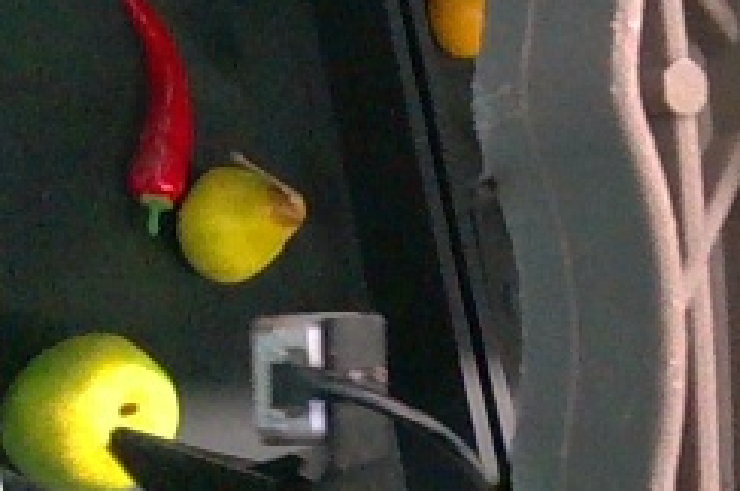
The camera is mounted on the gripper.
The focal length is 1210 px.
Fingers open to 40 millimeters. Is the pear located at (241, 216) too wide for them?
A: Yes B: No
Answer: A
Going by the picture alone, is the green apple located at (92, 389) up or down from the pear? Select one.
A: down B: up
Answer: A
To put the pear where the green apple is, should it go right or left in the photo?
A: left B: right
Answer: A
